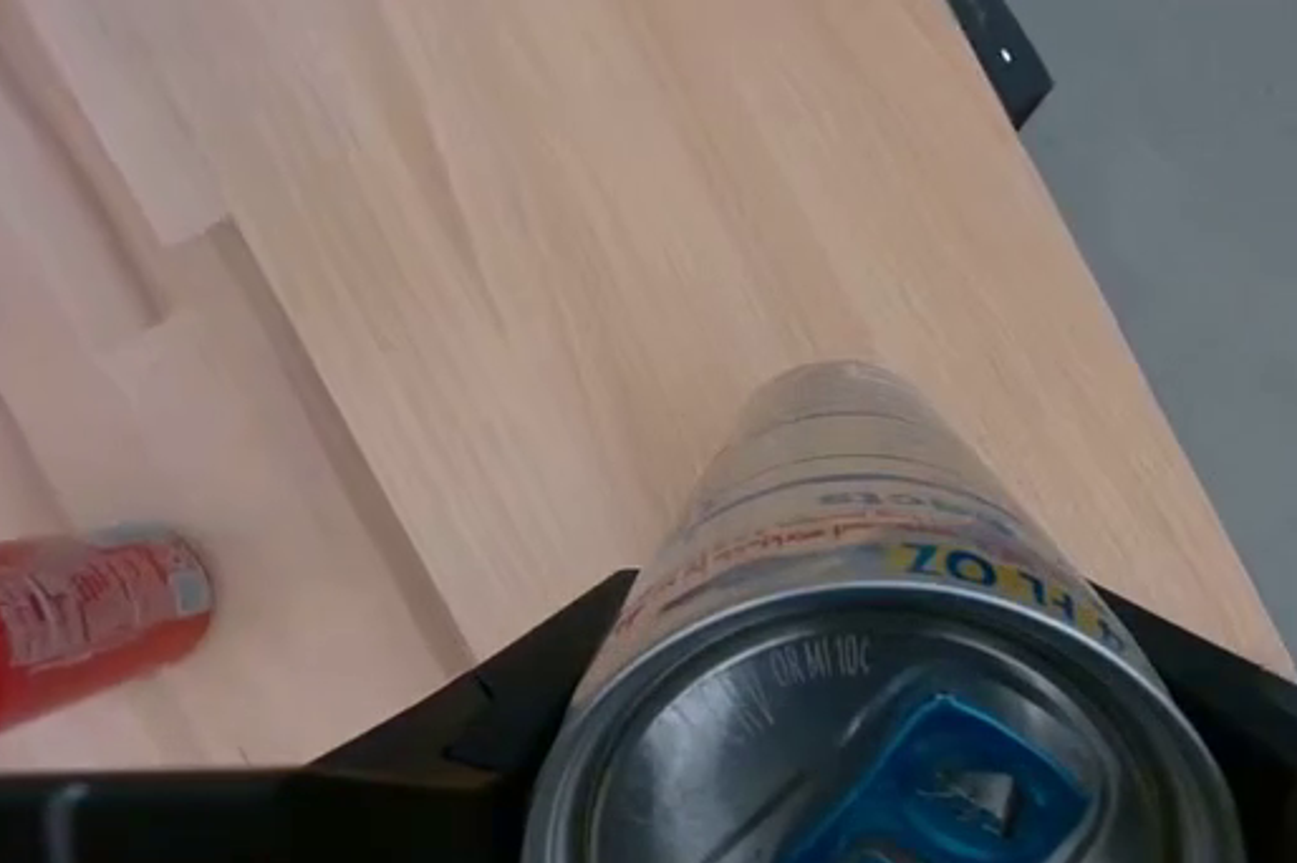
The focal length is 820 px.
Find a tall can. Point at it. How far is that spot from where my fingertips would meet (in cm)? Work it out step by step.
Where the fingertips would meet: pixel (847, 598), depth ≈ 10.9 cm
Tall can: pixel (87, 604), depth ≈ 29.1 cm
Ahead = object depth - fingertip depth = 29.1 - 10.9 = 18.2 cm
Right of the fingertips ≈ -25.4 cm
Down from the fingertips ≈ 3.4 cm
Total distance = sqrt(ahead^2 + right^2 + down^2) = sqrt(18.2^2 + (-25.4)^2 + 3.4^2) = 31.4 cm
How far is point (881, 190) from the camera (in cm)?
22.2
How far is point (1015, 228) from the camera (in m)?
0.22
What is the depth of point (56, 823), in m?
0.04
